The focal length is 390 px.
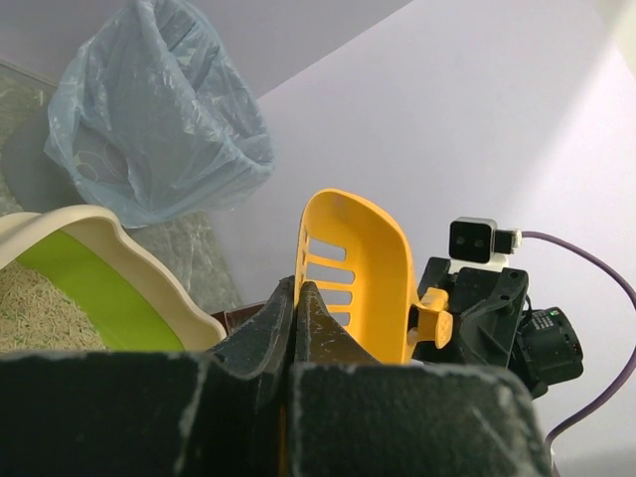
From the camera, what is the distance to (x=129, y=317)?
478mm

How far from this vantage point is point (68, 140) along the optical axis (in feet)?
1.289

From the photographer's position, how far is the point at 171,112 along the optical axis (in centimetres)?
38.3

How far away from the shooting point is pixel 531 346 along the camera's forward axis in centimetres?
33.0

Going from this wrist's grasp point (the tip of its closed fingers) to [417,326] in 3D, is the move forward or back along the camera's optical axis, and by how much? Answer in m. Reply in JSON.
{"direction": "forward", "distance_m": 0.143}

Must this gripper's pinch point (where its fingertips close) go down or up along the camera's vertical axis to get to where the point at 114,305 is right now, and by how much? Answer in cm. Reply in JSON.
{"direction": "down", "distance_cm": 6.1}

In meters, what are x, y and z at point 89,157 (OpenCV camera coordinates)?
(-0.252, -0.093, 0.429)

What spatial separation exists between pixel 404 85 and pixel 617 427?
74.9 cm

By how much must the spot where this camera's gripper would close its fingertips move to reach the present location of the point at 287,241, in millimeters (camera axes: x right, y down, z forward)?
(-58, -16, 714)

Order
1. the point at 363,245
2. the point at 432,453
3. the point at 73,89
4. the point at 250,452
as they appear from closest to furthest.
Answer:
1. the point at 432,453
2. the point at 250,452
3. the point at 363,245
4. the point at 73,89

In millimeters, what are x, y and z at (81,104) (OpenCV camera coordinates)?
(-247, -144, 406)

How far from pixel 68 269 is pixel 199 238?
14.82 inches

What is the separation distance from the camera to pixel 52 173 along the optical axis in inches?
17.67

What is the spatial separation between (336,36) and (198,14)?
0.352m

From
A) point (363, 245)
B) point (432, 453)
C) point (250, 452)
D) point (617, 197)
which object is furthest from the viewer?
point (617, 197)

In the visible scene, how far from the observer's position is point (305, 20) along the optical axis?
28.43 inches

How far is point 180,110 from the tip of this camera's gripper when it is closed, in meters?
0.304

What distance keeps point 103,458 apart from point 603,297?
33.35 inches

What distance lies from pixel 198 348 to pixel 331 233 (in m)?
0.356

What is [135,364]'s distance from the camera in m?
0.033

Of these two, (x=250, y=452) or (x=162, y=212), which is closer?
(x=250, y=452)

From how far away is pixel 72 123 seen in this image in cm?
39.7

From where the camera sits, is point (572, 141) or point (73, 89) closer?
point (73, 89)

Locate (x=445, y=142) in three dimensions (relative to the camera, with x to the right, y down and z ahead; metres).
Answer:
(0.257, -0.196, 0.772)

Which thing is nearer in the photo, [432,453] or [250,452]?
[432,453]

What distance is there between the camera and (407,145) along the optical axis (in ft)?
2.601

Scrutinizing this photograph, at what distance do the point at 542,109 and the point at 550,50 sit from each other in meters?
0.112
